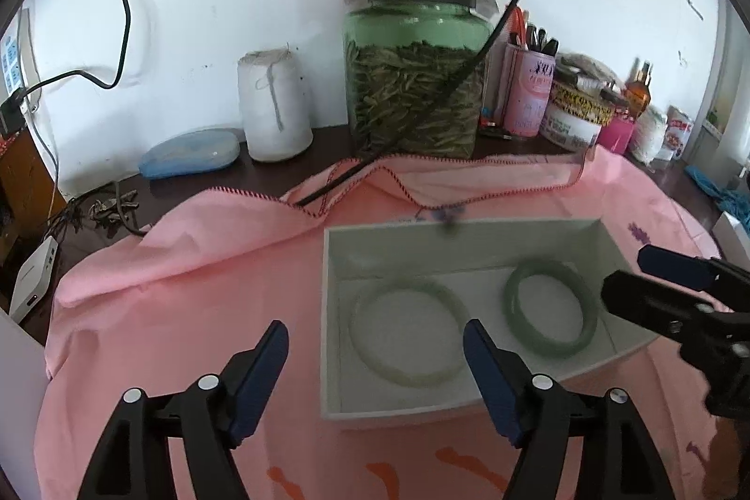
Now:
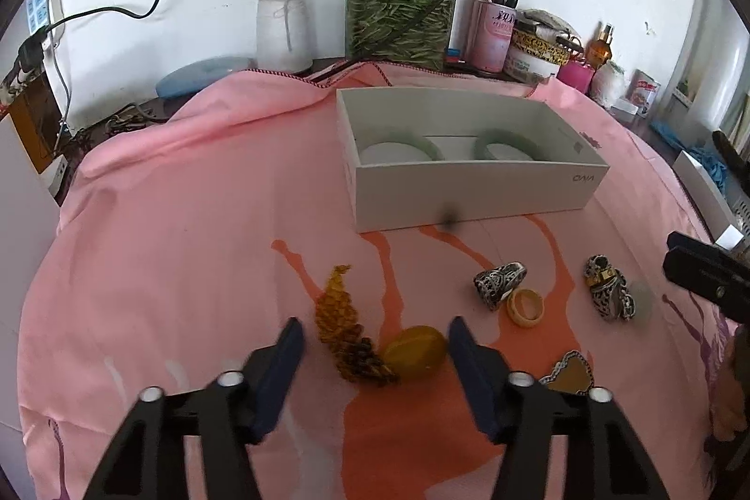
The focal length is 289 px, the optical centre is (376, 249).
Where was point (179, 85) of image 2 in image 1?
[162, 167]
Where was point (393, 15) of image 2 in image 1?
[409, 89]
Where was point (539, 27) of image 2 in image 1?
[580, 78]
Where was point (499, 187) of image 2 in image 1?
hidden
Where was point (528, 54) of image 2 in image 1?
[569, 114]
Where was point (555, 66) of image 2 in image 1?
[598, 127]
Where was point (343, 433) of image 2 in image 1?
out of view
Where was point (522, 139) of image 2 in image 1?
[573, 274]
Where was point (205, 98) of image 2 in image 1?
[171, 229]
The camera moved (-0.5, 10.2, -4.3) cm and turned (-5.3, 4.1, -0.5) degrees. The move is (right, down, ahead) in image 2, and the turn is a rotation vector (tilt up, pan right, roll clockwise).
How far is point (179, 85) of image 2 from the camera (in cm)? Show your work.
Match in image 1: (162, 167)
Lens distortion: too large to triangulate
Depth ≈ 28.6 cm
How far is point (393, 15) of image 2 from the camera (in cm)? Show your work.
Match in image 1: (409, 89)
Lens distortion: too large to triangulate
Depth ≈ 22.0 cm
